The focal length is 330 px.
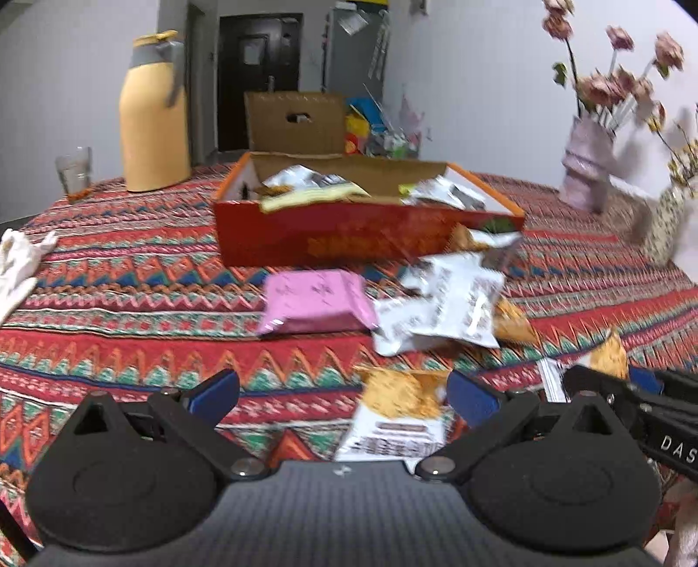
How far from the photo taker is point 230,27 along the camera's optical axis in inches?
126.43

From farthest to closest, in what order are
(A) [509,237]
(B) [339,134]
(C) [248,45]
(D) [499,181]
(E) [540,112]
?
(C) [248,45] > (B) [339,134] > (E) [540,112] > (D) [499,181] > (A) [509,237]

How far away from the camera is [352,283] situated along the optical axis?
0.907 feet

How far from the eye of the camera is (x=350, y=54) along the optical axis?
240.8 centimetres

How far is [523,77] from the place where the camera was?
36.39 inches

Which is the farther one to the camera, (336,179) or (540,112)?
(540,112)

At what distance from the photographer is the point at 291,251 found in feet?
1.012

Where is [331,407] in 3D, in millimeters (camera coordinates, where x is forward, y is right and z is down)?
(189, -8, 70)

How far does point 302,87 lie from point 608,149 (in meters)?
4.459

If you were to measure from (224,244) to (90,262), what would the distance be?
0.618 feet

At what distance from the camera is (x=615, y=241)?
1.660 feet

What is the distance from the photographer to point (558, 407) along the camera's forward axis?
0.271 feet

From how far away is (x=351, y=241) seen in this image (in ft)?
1.010

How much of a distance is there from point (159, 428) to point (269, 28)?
16.492 feet

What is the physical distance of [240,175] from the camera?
374 mm

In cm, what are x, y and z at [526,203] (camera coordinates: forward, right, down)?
(60.0, 38.7, -18.6)

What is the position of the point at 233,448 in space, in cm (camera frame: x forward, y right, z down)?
(6.6, -2.5, 3.6)

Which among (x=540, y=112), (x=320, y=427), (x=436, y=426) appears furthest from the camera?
(x=540, y=112)

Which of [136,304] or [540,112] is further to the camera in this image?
[540,112]

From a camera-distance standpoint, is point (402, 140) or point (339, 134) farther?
point (402, 140)

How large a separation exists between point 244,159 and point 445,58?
5.708 ft

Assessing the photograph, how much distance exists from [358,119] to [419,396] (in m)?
2.748

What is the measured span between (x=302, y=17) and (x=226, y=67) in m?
1.300
